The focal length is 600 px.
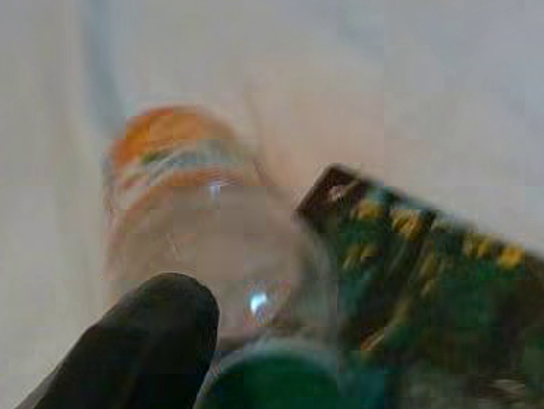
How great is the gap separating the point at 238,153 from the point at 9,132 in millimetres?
179

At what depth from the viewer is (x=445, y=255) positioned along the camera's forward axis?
19.0 centimetres

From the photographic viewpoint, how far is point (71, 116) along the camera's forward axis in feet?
1.093

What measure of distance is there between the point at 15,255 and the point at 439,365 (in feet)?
0.690

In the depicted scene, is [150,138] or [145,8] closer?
[150,138]

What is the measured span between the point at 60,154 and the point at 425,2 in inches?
7.73

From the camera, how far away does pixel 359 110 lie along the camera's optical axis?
9.97 inches

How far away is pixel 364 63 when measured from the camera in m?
0.267

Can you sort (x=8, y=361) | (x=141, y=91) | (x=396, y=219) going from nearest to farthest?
(x=396, y=219) → (x=8, y=361) → (x=141, y=91)

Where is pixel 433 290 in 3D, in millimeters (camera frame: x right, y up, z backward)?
(52, -28, -185)

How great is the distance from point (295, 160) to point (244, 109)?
4.6cm

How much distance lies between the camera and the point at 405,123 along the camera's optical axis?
0.239m

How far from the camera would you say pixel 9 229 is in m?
0.304

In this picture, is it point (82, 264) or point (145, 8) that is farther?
point (145, 8)

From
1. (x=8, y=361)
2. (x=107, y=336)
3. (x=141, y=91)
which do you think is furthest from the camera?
(x=141, y=91)

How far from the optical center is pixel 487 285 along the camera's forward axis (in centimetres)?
17.8

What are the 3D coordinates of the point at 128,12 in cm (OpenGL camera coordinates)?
(-8.3, 11.2, -36.7)

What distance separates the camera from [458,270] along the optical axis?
18.5cm

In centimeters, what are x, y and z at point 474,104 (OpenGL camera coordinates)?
(8.0, 3.9, -23.0)

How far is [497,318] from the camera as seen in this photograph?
171 millimetres

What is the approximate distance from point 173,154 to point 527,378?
0.137 meters

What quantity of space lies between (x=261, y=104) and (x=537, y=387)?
176 millimetres

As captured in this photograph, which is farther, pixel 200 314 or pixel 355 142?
pixel 355 142
